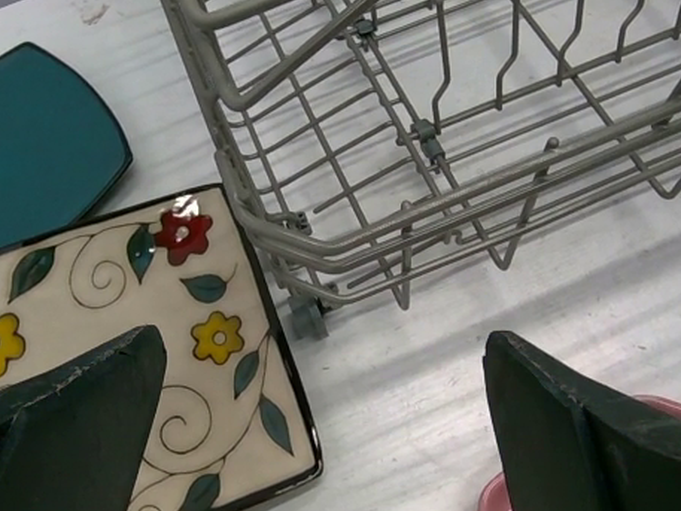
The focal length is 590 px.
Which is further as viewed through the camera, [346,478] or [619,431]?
[346,478]

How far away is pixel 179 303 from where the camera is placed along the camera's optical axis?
1.220 feet

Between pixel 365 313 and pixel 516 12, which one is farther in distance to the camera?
pixel 516 12

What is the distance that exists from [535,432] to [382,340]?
25.3 centimetres

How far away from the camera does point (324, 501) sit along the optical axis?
323mm

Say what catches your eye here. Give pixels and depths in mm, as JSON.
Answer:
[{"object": "dish rack", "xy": [473, 93], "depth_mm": 430}, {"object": "teal square plate", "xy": [2, 160], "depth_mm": 433}, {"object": "floral square plate", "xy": [182, 304], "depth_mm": 372}]

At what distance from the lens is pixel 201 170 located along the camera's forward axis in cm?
43.0

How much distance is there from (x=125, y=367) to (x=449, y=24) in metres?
0.412

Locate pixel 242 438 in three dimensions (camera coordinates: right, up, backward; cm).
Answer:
(-5.6, -10.5, -33.1)

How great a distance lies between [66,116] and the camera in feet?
1.454

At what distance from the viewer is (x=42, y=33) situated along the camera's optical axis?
1.692 ft

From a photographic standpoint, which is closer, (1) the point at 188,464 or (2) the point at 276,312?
(1) the point at 188,464

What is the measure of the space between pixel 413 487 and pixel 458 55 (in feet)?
1.017

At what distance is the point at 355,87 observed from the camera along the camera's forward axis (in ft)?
1.446

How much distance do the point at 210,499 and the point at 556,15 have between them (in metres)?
0.419

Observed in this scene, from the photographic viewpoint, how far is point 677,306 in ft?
1.143

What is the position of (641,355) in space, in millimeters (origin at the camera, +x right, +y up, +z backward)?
(176, -59, -338)

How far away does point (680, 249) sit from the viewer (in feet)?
1.193
